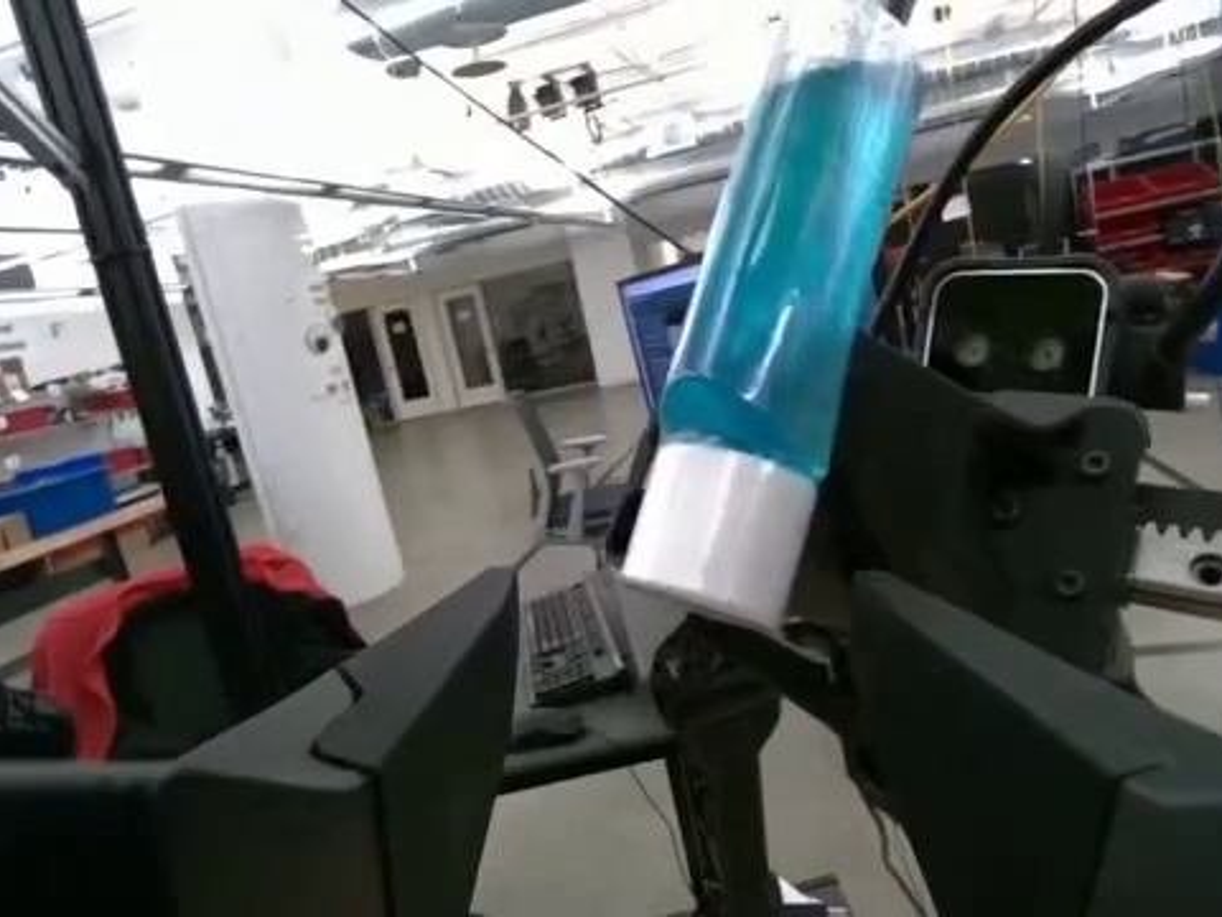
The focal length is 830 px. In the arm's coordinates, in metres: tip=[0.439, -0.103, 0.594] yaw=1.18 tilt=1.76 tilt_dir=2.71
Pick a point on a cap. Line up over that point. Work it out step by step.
Cap: pixel (721, 520)
Spot straight below the gripper: (685, 601)
Error right in the image ≈ 0.006 m
Error up in the image ≈ -0.002 m
Image right, in the arm's axes = (cos(yaw), sin(yaw)) = (cos(1.18), sin(1.18)) = (0.381, 0.925)
Image up, in the arm's axes = (-sin(yaw), cos(yaw)) = (-0.925, 0.381)
Move = error right × image right + error up × image up = 0.006 × (0.381, 0.925) + (-0.002) × (-0.925, 0.381) = (0.004, 0.005) m
Goal = tip + move = (0.439, -0.103) + (0.004, 0.005) = (0.443, -0.098) m
Distance to move = √(0.004² + 0.005²) = 0.006 m
Lined up before the move (within 0.02 m)? 0.006 < 0.02, so yes
